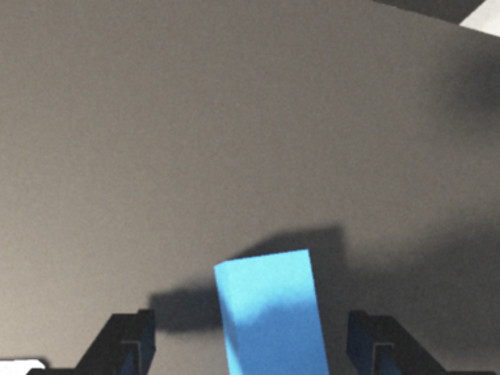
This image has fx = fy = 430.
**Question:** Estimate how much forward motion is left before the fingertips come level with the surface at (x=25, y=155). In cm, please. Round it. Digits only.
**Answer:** 3

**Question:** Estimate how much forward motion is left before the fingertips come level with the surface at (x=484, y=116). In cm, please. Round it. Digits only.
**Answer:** 7

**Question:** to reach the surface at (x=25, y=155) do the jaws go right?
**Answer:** No.

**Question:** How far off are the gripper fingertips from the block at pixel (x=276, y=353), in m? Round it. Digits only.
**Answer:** 0.02

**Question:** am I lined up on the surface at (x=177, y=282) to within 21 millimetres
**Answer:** No.

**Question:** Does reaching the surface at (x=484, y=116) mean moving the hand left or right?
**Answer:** right

